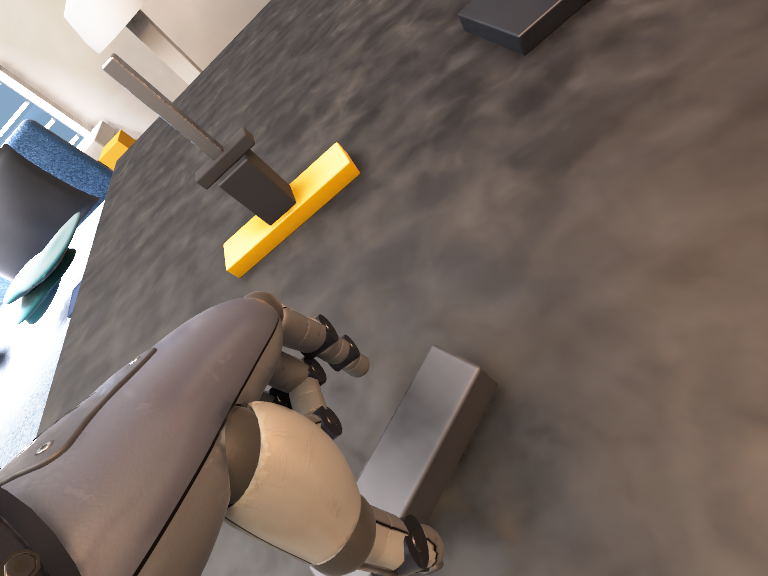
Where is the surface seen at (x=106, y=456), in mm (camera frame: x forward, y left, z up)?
(68, 49, -30)

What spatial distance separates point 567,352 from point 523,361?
21mm

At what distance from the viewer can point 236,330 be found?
0.361 ft

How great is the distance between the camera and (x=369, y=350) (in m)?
0.253

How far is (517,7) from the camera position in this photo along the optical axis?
1.021 ft

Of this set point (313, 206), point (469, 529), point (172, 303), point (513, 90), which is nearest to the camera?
point (469, 529)

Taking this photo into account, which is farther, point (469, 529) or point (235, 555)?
point (235, 555)

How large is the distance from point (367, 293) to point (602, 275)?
0.149 metres

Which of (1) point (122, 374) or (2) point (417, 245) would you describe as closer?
(1) point (122, 374)

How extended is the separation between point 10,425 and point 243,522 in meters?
1.608

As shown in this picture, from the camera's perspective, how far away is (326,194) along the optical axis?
0.356m

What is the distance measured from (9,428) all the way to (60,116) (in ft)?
5.315

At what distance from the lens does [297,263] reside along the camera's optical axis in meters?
0.344

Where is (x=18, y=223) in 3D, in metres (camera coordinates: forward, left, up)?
(1.582, 1.508, 0.266)

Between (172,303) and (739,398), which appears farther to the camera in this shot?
(172,303)

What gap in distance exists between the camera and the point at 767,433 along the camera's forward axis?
13.7 centimetres

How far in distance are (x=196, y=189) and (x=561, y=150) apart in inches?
20.47

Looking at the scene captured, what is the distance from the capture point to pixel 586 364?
179 mm

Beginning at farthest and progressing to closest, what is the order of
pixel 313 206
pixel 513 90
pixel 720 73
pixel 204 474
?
pixel 313 206 > pixel 513 90 > pixel 720 73 > pixel 204 474

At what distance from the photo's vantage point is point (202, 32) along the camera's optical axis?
198.6 cm

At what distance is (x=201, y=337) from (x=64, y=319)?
1685 mm

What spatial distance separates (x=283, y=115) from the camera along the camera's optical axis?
1.723 ft

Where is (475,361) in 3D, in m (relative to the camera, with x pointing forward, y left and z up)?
(0.209, -0.050, -0.040)
